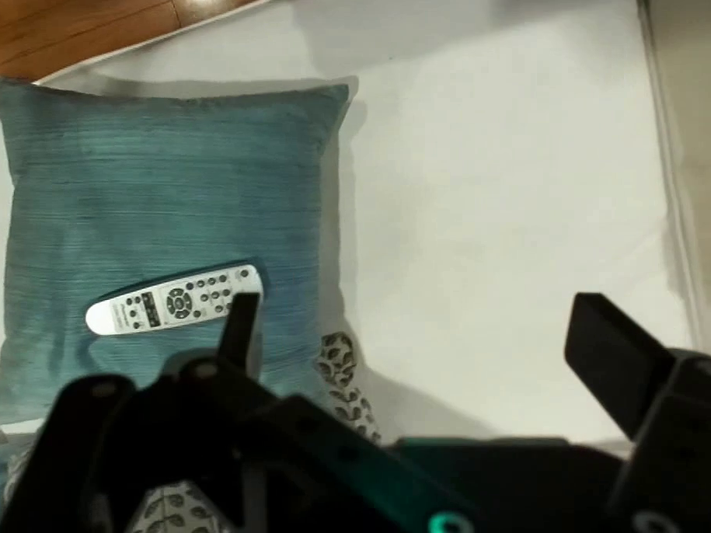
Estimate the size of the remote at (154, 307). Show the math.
Physical span ≈ 16.8 cm
Endpoints: (87, 324), (261, 282)
Span in pixels = √((261 − 87)² + (324 − 282)²) = 179 px
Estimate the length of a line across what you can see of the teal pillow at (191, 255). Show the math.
Physical span ≈ 31.6 cm
Endpoints: (7, 252), (318, 258)
Span in pixels = √((318 − 7)² + (258 − 252)²) = 311 px
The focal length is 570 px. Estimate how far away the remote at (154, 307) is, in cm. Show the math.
Distance = focal length × physical span / span in pixels = 570 × 16.8 / 179 = 53.5 cm
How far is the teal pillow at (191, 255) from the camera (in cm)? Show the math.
Distance = focal length × physical span / span in pixels = 570 × 31.6 / 311 = 57.9 cm
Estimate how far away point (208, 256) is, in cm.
54.9
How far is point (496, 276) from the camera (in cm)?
66.4
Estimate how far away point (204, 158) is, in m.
0.543
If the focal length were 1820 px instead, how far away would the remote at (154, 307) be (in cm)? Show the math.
Distance = focal length × physical span / span in pixels = 1820 × 16.8 / 179 = 170.8 cm
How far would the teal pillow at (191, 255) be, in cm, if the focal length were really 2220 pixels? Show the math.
Distance = focal length × physical span / span in pixels = 2220 × 31.6 / 311 = 225.6 cm
